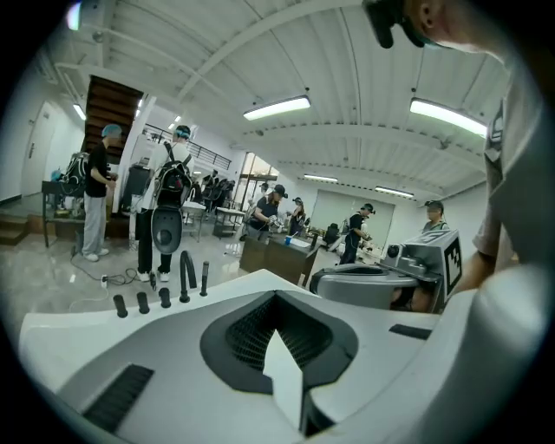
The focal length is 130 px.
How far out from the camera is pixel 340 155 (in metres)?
2.629

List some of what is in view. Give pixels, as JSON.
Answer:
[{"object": "white beamed ceiling", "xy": [173, 52]}, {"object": "dark staircase", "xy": [112, 107]}]

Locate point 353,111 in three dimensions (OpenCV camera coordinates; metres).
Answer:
(1.015, -1.507, 1.309)

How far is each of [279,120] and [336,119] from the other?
37.61 inches

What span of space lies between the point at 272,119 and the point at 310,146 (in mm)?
1034

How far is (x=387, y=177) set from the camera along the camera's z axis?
2771 millimetres

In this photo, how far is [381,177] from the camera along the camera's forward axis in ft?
9.368

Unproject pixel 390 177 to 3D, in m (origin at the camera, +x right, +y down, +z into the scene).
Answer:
(2.952, -1.193, 2.723)

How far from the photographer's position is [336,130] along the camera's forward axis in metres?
1.811

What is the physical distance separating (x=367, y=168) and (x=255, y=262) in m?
3.410

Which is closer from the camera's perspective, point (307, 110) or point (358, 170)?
point (307, 110)

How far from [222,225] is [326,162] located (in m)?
3.182

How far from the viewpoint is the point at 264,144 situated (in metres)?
2.891

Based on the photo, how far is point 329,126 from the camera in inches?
70.26

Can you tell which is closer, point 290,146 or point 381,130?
point 381,130

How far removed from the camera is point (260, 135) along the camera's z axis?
8.318ft

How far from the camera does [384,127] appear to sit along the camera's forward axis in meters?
1.375

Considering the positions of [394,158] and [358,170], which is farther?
[358,170]
